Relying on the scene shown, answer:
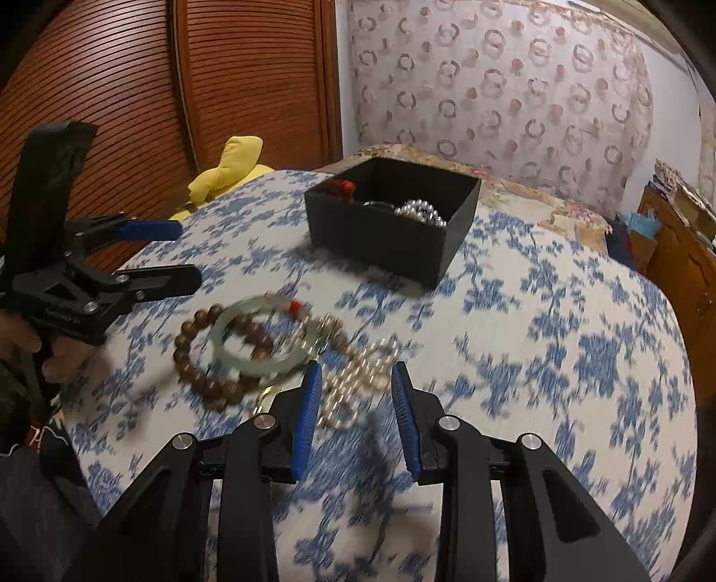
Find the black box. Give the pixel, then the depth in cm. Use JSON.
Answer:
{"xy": [380, 242], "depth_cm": 21.4}

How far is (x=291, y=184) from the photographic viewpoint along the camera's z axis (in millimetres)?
396

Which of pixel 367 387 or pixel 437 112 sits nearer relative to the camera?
pixel 367 387

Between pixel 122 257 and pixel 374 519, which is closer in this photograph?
pixel 374 519

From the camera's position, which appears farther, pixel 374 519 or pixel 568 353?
pixel 568 353

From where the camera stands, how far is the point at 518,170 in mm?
1589

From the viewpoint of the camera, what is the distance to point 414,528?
0.325 ft

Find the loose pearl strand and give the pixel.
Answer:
[358, 381]

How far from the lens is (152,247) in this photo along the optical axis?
11.83 inches

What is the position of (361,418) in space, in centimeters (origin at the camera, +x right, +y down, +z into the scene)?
(0.3, 6.5, 14.5)

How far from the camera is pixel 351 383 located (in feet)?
0.523

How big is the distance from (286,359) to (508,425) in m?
0.138

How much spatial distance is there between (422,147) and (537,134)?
36.01 inches

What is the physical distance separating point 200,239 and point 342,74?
2215 mm

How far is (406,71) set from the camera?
148.5cm

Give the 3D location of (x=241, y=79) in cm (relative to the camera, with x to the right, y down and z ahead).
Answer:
(-41.3, -79.6, 67.9)

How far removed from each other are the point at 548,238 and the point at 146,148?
993 mm

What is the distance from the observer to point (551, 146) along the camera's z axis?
4.339ft

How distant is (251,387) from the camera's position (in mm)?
158

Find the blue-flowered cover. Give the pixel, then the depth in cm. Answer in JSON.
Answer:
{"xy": [559, 358], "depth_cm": 15.8}
